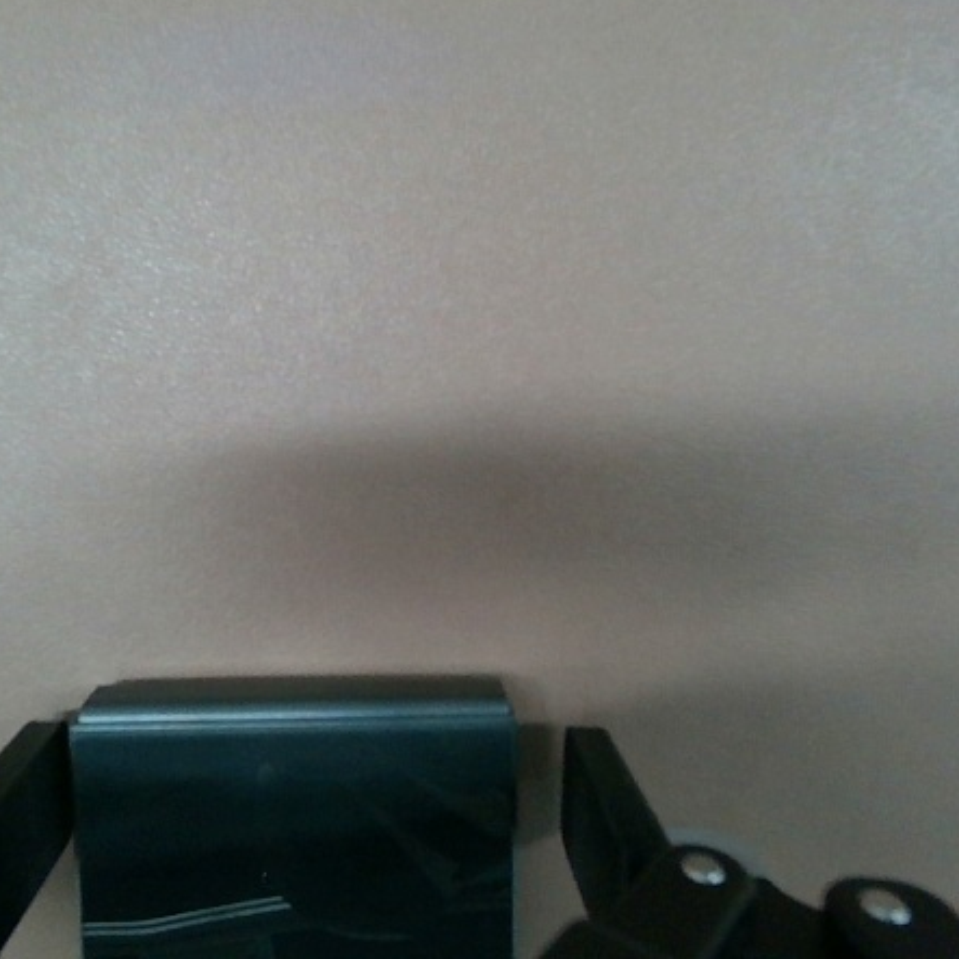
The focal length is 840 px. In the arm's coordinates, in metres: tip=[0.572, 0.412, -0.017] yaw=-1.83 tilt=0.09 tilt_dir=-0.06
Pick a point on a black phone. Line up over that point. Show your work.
Black phone: pixel (299, 808)
Where the gripper would land: (324, 747)
Error right in the picture ≈ -0.002 m
Error up in the picture ≈ 0.004 m
Picture right, in the arm's axes = (cos(yaw), sin(yaw)) = (cos(-1.83), sin(-1.83)) = (-0.256, -0.967)
Picture up, in the arm's axes = (-sin(yaw), cos(yaw)) = (0.967, -0.256)
Move = error right × picture right + error up × picture up = -0.002 × (-0.256, -0.967) + 0.004 × (0.967, -0.256) = (0.004, 0.001) m
Goal = tip + move = (0.572, 0.412) + (0.004, 0.001) = (0.576, 0.413) m
Distance to move = √(0.004² + 0.001²) = 0.004 m
Lined up before the move (within 0.02 m)? 0.004 < 0.02, so yes
